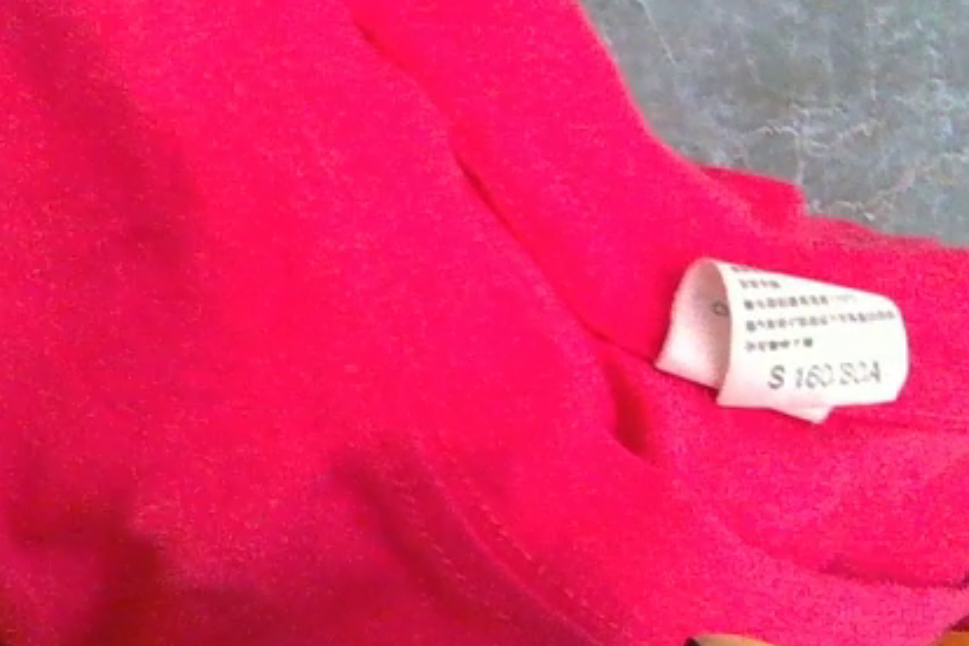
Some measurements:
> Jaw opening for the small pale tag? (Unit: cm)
1.9
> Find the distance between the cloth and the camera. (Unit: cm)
10.0
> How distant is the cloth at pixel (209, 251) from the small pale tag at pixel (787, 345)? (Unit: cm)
8.1
